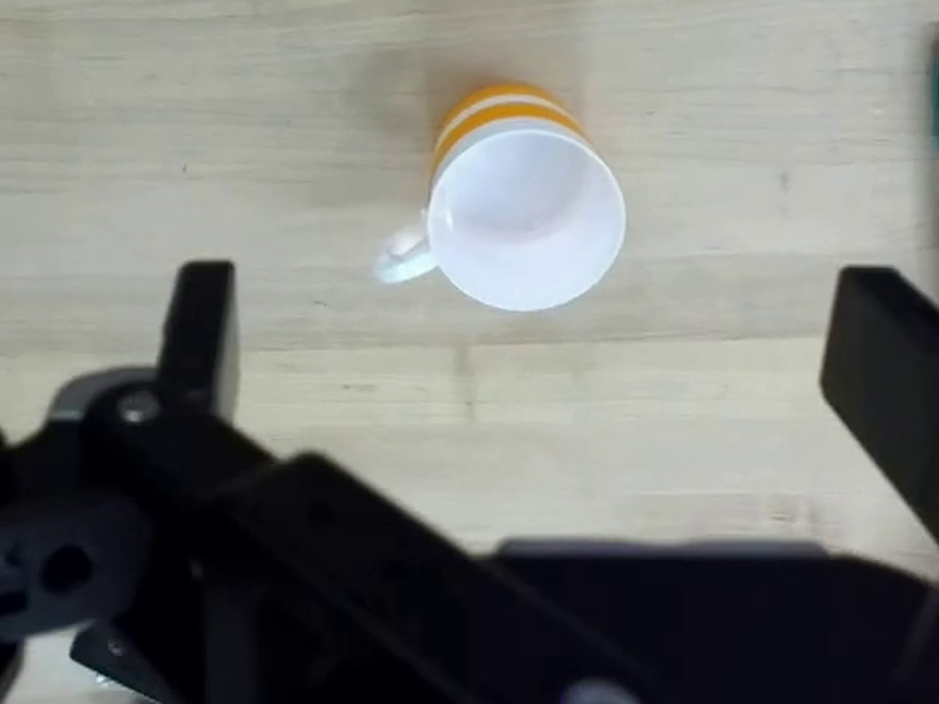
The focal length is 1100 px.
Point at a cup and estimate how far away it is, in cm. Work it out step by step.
Location: (520, 228)
Edges: (432, 172), (614, 259)
Size in the image = √((614 − 432)² + (259 − 172)²) = 202 px
Actual size ≈ 7.7 cm
Distance from the camera = focal length × actual size ÷ size in the image = 1100 × 7.7 ÷ 202 = 41.9 cm
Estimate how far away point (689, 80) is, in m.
0.470
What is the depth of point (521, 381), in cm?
52.3
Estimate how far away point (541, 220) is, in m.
0.427
